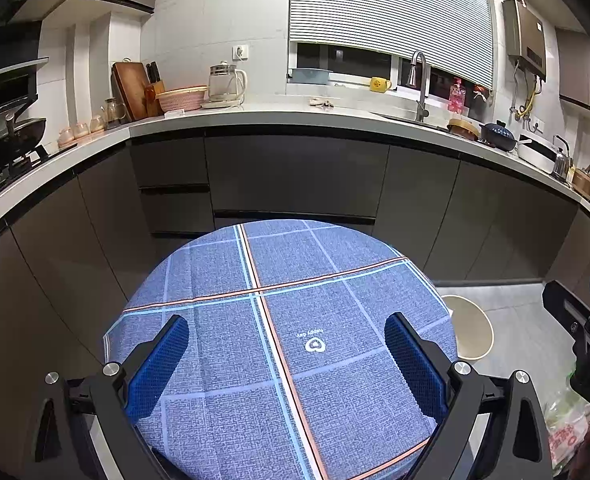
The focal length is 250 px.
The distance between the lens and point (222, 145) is 82.5 cm.
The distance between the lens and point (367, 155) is 83.4 cm.
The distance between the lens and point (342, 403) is 24.5 cm.
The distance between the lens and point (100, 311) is 66.4 cm.
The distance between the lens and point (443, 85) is 118.3 cm.
